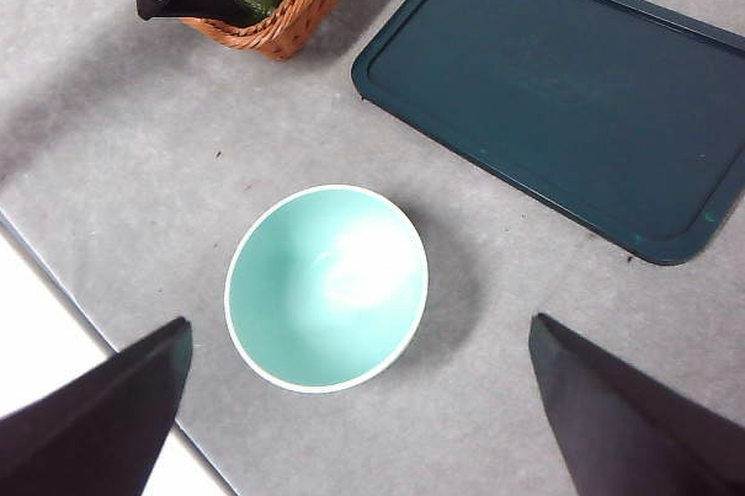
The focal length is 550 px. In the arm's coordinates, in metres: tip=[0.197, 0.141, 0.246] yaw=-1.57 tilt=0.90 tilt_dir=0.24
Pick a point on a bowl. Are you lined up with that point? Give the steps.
Bowl: at (328, 287)
Going straight down, the gripper lands at: (473, 436)
Error right in the image ≈ -0.086 m
Error up in the image ≈ 0.092 m
Image right, in the arm's axes = (cos(yaw), sin(yaw)) = (cos(-1.57), sin(-1.57)) = (0.001, -1.000)
Image up, in the arm's axes = (-sin(yaw), cos(yaw)) = (1.000, 0.001)
Move = error right × image right + error up × image up = -0.086 × (0.001, -1.000) + 0.092 × (1.000, 0.001) = (0.092, 0.086) m
Goal = tip + move = (0.197, 0.141) + (0.092, 0.086) = (0.289, 0.227) m
Distance to move = √(0.092² + 0.086²) = 0.126 m
Lined up (within 0.02 m)? 0.126 ≥ 0.02, so no
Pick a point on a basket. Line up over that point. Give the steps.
Basket: at (303, 6)
Going straight down, the gripper lands at: (473, 436)
Error right in the image ≈ -0.087 m
Error up in the image ≈ 0.279 m
Image right, in the arm's axes = (cos(yaw), sin(yaw)) = (cos(-1.57), sin(-1.57)) = (0.001, -1.000)
Image up, in the arm's axes = (-sin(yaw), cos(yaw)) = (1.000, 0.001)
Move = error right × image right + error up × image up = -0.087 × (0.001, -1.000) + 0.279 × (1.000, 0.001) = (0.279, 0.087) m
Goal = tip + move = (0.197, 0.141) + (0.279, 0.087) = (0.476, 0.228) m
Distance to move = √(0.279² + 0.087²) = 0.292 m
Lined up before the move (within 0.02 m)? 0.292 ≥ 0.02, so no
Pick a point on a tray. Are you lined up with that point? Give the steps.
Tray: at (560, 91)
Going straight down, the gripper lands at: (473, 436)
Error right in the image ≈ 0.081 m
Error up in the image ≈ 0.216 m
Image right, in the arm's axes = (cos(yaw), sin(yaw)) = (cos(-1.57), sin(-1.57)) = (0.001, -1.000)
Image up, in the arm's axes = (-sin(yaw), cos(yaw)) = (1.000, 0.001)
Move = error right × image right + error up × image up = 0.081 × (0.001, -1.000) + 0.216 × (1.000, 0.001) = (0.216, -0.081) m
Goal = tip + move = (0.197, 0.141) + (0.216, -0.081) = (0.413, 0.060) m
Distance to move = √(0.216² + (-0.081)²) = 0.231 m
Lined up (within 0.02 m)? 0.231 ≥ 0.02, so no
